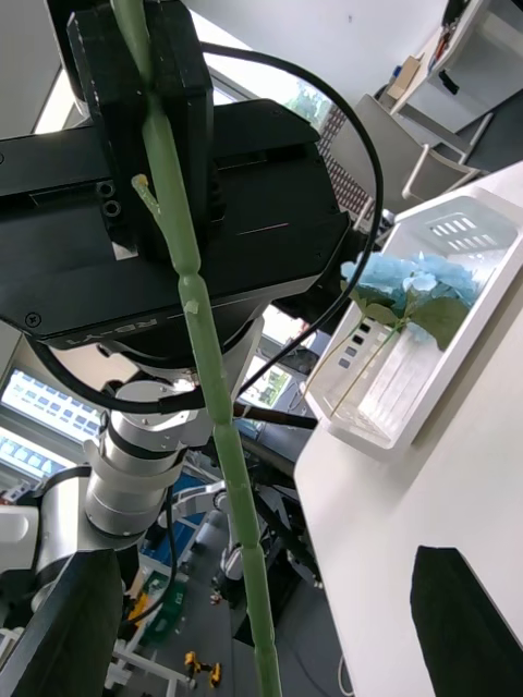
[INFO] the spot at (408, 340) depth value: 739 mm
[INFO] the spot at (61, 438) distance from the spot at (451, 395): 5197 mm
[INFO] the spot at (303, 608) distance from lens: 2132 mm
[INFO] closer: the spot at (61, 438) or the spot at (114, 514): The spot at (114, 514)
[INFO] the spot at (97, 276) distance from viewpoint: 128 mm
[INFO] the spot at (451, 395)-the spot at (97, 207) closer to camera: The spot at (97, 207)
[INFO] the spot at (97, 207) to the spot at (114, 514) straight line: 308 mm
